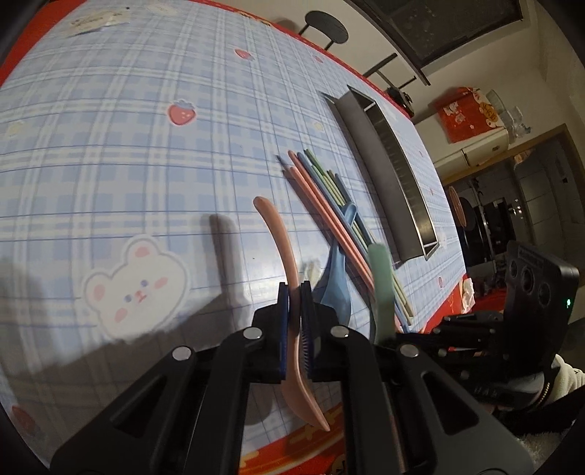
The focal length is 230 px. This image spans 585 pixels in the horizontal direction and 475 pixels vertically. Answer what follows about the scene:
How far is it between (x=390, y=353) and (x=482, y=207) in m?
3.953

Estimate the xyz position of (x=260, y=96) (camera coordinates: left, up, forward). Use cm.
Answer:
(3.5, 15.3, 21.5)

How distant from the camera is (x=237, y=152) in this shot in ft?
0.572

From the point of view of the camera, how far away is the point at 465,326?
0.473 feet

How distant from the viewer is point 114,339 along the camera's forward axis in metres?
0.085

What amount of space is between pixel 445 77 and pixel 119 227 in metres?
2.231

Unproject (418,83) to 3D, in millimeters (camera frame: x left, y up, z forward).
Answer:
(-1037, 1249, 1334)

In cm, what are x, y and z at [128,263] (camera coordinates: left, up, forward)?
(9.4, -1.6, 10.4)

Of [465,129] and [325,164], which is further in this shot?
[465,129]

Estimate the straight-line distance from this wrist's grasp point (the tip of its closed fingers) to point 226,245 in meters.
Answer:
0.054

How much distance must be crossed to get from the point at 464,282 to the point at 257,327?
725mm

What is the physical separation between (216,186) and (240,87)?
131 mm

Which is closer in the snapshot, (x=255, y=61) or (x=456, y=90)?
(x=255, y=61)

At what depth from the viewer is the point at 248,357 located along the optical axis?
6.9 cm

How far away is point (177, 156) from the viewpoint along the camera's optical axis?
141 mm

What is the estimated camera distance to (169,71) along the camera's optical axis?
5.89 inches

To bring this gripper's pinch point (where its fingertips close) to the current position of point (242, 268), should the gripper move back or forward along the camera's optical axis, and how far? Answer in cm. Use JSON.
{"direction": "forward", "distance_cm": 1.9}

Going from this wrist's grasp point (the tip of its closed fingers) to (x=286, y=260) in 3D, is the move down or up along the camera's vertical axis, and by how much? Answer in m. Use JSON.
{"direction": "up", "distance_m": 0.021}

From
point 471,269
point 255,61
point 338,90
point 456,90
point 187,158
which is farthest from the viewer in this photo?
point 471,269

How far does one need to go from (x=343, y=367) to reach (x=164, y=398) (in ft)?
0.193

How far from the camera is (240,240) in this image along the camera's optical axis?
0.155 metres

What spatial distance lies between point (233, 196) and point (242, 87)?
138mm

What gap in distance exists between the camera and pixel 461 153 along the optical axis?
140.2 cm

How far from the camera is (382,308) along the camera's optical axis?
0.148 metres

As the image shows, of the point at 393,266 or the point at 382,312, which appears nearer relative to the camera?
the point at 382,312

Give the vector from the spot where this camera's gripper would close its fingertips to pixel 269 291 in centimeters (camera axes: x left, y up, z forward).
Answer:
(1.6, -0.6, 2.7)

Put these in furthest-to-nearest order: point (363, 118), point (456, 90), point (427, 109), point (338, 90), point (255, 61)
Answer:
1. point (427, 109)
2. point (456, 90)
3. point (338, 90)
4. point (363, 118)
5. point (255, 61)
